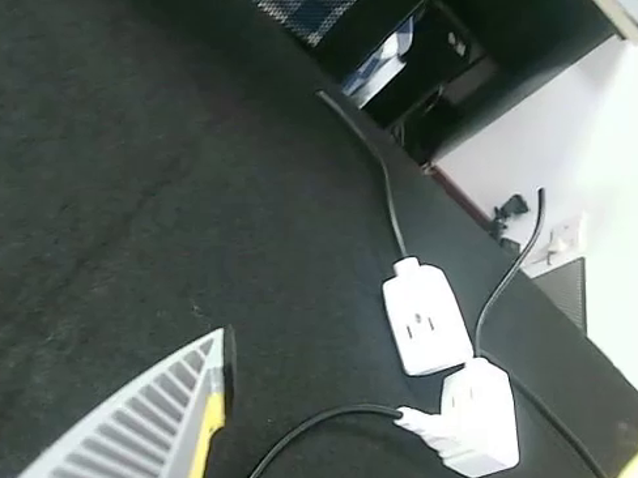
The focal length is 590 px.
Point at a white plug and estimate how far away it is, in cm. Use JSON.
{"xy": [422, 306], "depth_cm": 28.6}
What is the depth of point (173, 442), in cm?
10.1
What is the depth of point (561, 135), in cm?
132.0
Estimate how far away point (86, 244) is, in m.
0.217
